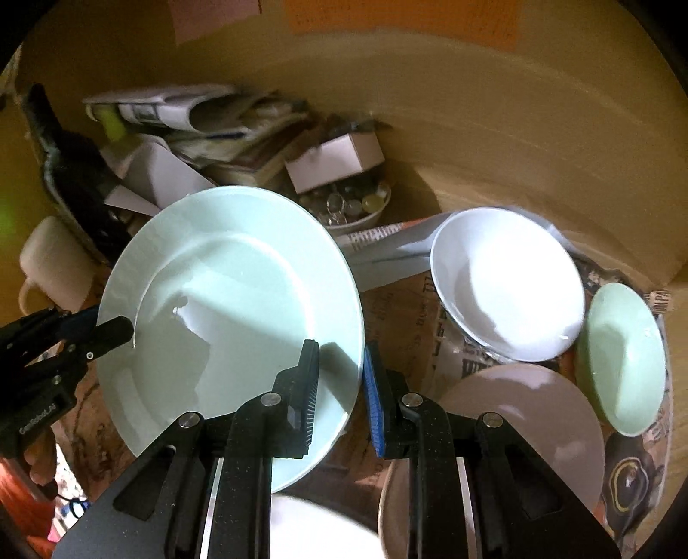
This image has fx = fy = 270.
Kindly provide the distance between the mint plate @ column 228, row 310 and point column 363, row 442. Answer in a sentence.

The real-world distance between the mint plate @ column 228, row 310 and point column 363, row 442 is approximately 12.9 cm.

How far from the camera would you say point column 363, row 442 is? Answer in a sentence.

From the look of it, point column 363, row 442 is 16.4 cm from the camera.

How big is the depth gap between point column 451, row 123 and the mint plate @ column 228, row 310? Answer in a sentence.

Subtracting the depth of the mint plate @ column 228, row 310 from that of point column 451, row 123 gives 5.3 cm.

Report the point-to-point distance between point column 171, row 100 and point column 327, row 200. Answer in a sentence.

distance from point column 171, row 100 to point column 327, row 200 is roughly 17.8 cm

